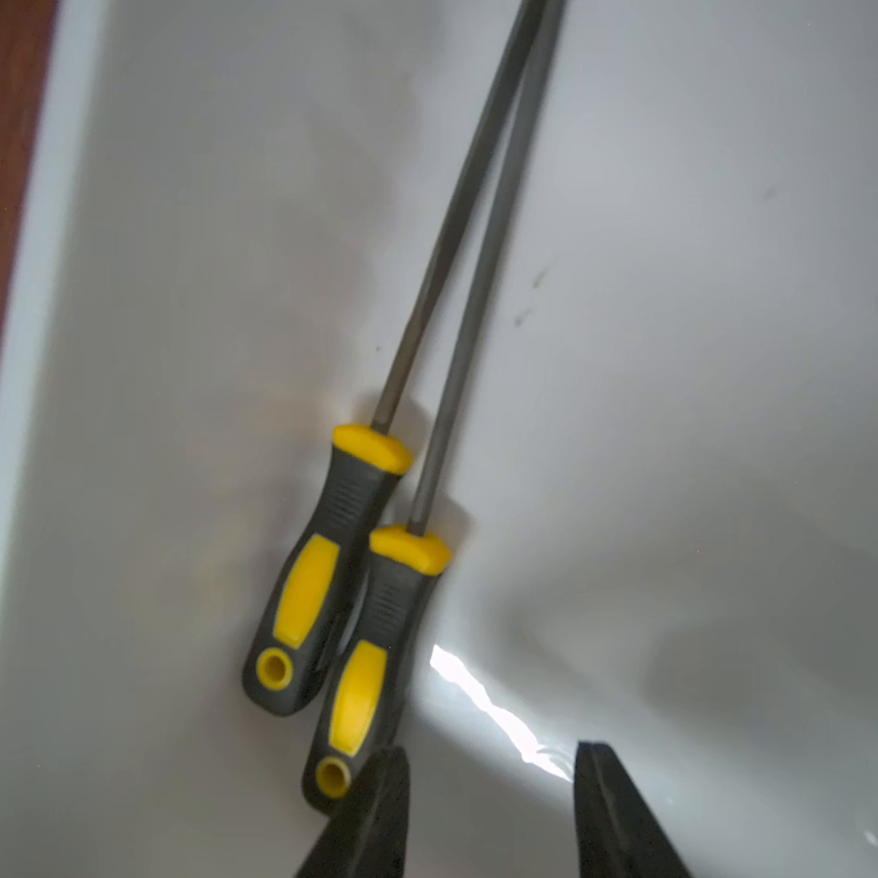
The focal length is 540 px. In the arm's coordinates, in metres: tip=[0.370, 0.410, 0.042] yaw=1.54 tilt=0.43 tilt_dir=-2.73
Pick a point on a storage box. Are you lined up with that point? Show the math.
Storage box: pixel (835, 333)
Where the gripper would land: (529, 711)
Offset right in the picture ≈ 0.057 m
Offset up in the picture ≈ 0.076 m
Picture right, in the arm's axes = (cos(yaw), sin(yaw)) = (cos(1.54), sin(1.54)) = (0.031, 1.000)
Picture up, in the arm's axes = (-sin(yaw), cos(yaw)) = (-1.000, 0.031)
Move = offset right × picture right + offset up × picture up = 0.057 × (0.031, 1.000) + 0.076 × (-1.000, 0.031) = (-0.074, 0.059) m
Target = tip + move = (0.370, 0.410) + (-0.074, 0.059) = (0.296, 0.469) m
Length of the move = √((-0.074)² + 0.059²) = 0.095 m
Lined up (within 0.02 m)? 0.095 ≥ 0.02, so no
